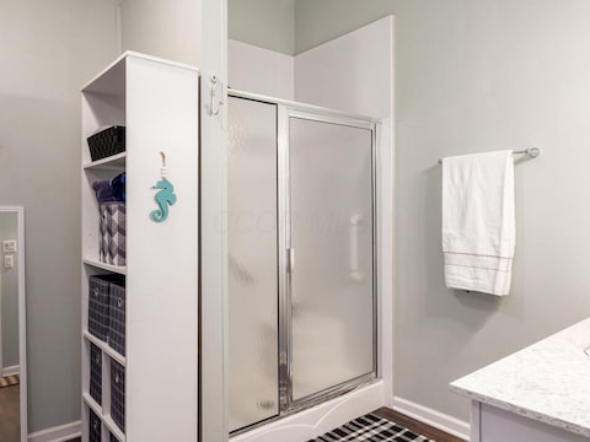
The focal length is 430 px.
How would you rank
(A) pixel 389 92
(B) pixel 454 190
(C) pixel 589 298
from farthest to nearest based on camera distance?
(A) pixel 389 92 → (B) pixel 454 190 → (C) pixel 589 298

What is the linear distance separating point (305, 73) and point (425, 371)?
2.22 meters

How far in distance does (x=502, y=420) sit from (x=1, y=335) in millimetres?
2228

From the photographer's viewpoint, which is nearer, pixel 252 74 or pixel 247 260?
pixel 247 260

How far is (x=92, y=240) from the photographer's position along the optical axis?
2.11 m

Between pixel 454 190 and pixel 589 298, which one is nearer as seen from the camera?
pixel 589 298

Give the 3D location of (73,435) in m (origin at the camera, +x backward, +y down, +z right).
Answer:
(-2.36, 1.18, -1.23)

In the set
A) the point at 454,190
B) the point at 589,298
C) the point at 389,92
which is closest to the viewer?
the point at 589,298

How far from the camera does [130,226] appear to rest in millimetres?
1546

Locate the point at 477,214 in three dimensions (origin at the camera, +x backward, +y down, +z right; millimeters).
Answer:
(-2151, -34, 909)

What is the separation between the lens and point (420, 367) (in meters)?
2.54

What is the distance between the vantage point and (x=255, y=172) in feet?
6.98

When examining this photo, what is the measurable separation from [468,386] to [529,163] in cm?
149

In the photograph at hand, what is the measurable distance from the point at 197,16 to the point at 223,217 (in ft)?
2.70

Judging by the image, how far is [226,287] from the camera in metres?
1.79

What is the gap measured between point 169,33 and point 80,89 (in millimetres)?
634

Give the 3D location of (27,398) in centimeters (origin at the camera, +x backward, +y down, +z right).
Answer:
(-222, 93, -139)

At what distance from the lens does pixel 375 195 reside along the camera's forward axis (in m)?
2.69

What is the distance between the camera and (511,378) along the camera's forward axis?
3.29ft

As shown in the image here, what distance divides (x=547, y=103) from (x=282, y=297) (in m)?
1.58

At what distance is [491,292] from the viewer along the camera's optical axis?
2.10 meters

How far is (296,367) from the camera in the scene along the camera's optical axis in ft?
7.53
